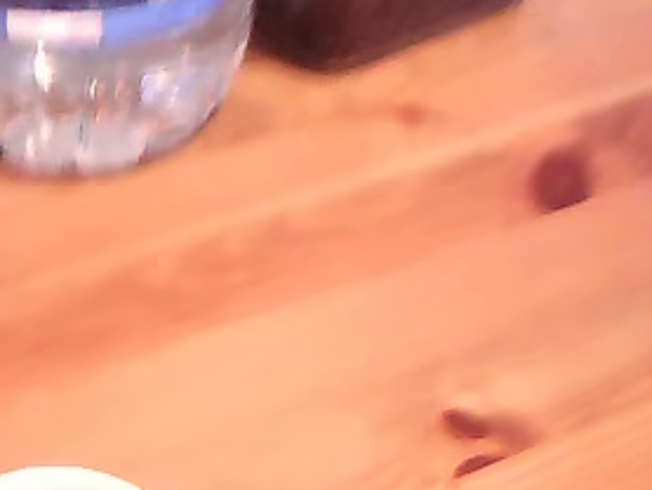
Input: What's the camera's distance to the spot at pixel [144, 420]? (in millimeters)
Output: About 382 millimetres
Input: Give me the direct distance from the spot at pixel [85, 130] to the spot at pixel [52, 182]. (in millimeters)
Output: About 34 millimetres
Input: Which of the spot at pixel [340, 38] and the spot at pixel [283, 382] is at the front, depth-wise?
Output: The spot at pixel [283, 382]
Input: Give me the depth of the spot at pixel [85, 130]. (in millimeters)
Output: About 441 millimetres
Input: Could you work out the distance between the spot at pixel [104, 224] and the spot at pixel [340, 38]? (in millimeters)
Output: About 146 millimetres
Input: I want to know how far the spot at pixel [104, 224] is from the camera. (in millimeters)
Output: About 446 millimetres
Input: From where this photo was taken, how far away is the spot at pixel [62, 250]? (in millimeters)
Output: About 434 millimetres
Input: I want to know how far the spot at pixel [52, 182] is from the camera. (in millimeters)
Output: About 460 millimetres
